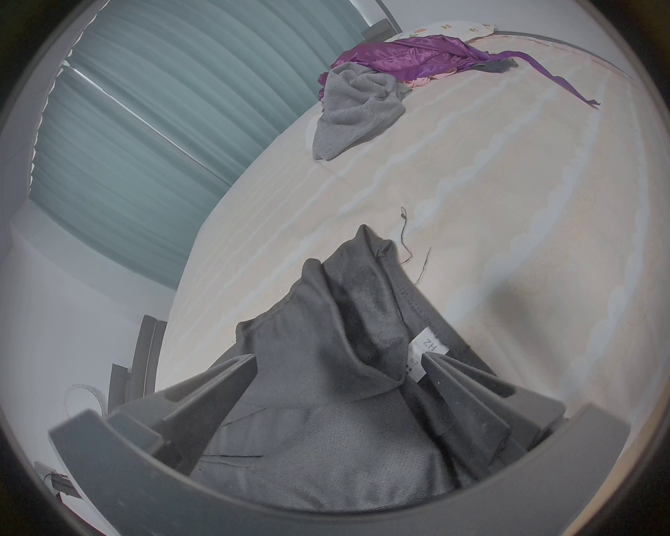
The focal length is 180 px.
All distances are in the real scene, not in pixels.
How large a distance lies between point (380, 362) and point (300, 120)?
3.660ft

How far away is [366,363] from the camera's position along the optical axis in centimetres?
10.6

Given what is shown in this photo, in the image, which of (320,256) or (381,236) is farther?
(320,256)

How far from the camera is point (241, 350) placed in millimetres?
175

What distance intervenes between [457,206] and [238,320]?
0.947 feet

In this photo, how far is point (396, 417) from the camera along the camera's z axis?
7.9 centimetres

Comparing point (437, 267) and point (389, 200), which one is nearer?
point (437, 267)

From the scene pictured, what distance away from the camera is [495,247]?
95 millimetres

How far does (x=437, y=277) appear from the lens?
11.3 cm

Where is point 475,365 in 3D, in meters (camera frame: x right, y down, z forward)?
(0.076, 0.053, 0.076)

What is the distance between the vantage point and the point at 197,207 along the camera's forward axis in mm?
1374

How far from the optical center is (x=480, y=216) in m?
0.109

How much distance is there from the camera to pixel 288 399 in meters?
0.122

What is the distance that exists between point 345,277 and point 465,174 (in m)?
0.142

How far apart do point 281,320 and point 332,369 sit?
0.075 m

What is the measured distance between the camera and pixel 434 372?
0.239 feet

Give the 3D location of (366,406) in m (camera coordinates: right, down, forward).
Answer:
(0.019, 0.082, 0.091)

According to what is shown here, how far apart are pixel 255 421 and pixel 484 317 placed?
0.695ft

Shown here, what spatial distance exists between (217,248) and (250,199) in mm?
181

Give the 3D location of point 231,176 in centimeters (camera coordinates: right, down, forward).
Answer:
(-86.2, -76.5, 128.6)

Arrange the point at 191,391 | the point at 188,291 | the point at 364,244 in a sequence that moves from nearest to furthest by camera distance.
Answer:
the point at 191,391
the point at 364,244
the point at 188,291

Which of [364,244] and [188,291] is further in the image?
[188,291]

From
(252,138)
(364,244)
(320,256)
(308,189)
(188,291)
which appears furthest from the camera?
(252,138)
